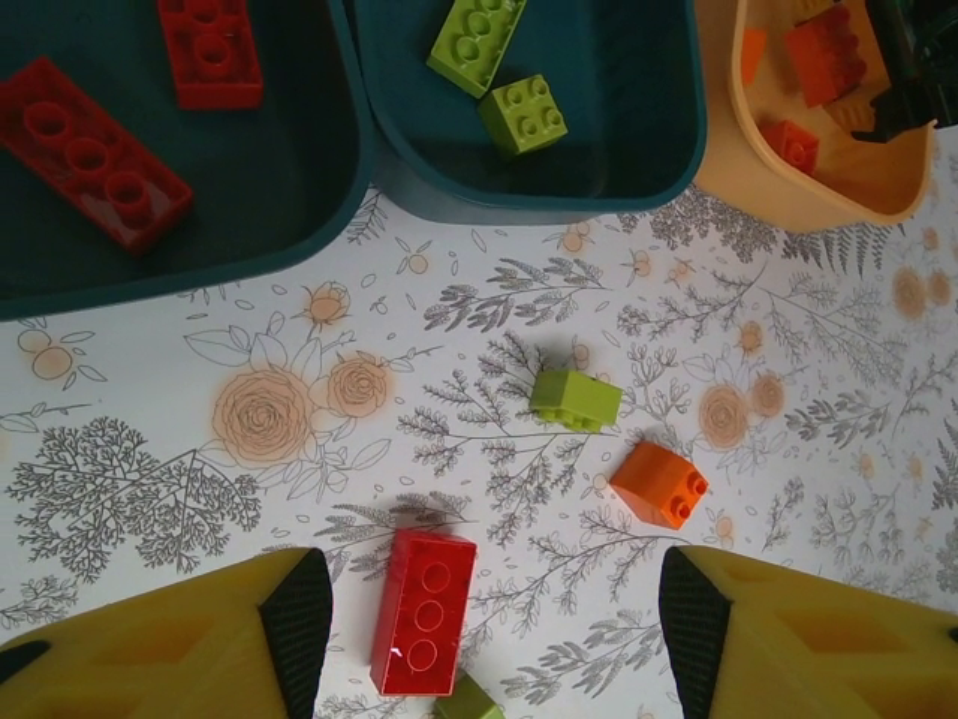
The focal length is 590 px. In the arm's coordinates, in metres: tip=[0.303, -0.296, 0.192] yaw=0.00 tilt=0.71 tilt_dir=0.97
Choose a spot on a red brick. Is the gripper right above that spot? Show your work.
Red brick: pixel (422, 611)
Spot straight below the gripper: (313, 486)
Gap right in the picture: about 0.042 m
Gap up in the picture: about -0.052 m
Picture right, in the arm's axes = (cos(yaw), sin(yaw)) = (cos(0.00), sin(0.00)) = (1.000, 0.000)
Picture up, in the arm's axes = (-sin(yaw), cos(yaw)) = (0.000, 1.000)
Move = gap right * picture right + gap up * picture up = 0.042 * (1.000, 0.000) + (-0.052) * (0.000, 1.000) = (0.042, -0.052) m
Target = tip + move = (0.303, -0.296) + (0.042, -0.052) = (0.345, -0.348) m
Distance to move = sqrt(0.042^2 + (-0.052)^2) = 0.067 m
Lined up (within 0.02 m)? 0.067 >= 0.02, so no
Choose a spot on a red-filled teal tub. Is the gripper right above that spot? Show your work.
Red-filled teal tub: pixel (286, 180)
Spot straight below the gripper: (313, 486)
Gap right in the picture: about -0.015 m
Gap up in the picture: about 0.131 m
Picture right, in the arm's axes = (cos(yaw), sin(yaw)) = (cos(0.00), sin(0.00)) = (1.000, 0.000)
Picture up, in the arm's axes = (-sin(yaw), cos(yaw)) = (0.000, 1.000)
Move = gap right * picture right + gap up * picture up = -0.015 * (1.000, 0.000) + 0.131 * (0.000, 1.000) = (-0.015, 0.131) m
Target = tip + move = (0.303, -0.296) + (-0.015, 0.131) = (0.288, -0.165) m
Distance to move = sqrt((-0.015)^2 + 0.131^2) = 0.132 m
Lined up (within 0.02 m)? 0.132 >= 0.02, so no
